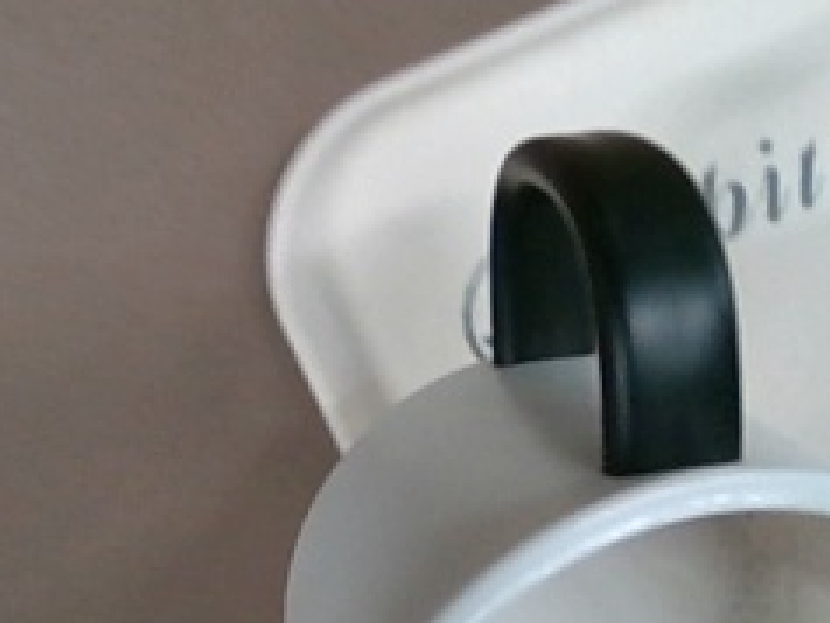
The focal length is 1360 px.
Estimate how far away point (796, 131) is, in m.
0.248
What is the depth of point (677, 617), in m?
0.216
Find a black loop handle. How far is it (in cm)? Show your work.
Location: (604, 236)
Endpoints: (603, 136), (624, 474)
Span in the image = √((624 − 603)² + (474 − 136)²) = 339 px
Actual span ≈ 3.9 cm
Distance from the camera = focal length × actual span / span in the image = 1360 × 3.9 / 339 = 15.6 cm
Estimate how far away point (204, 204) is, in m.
0.257
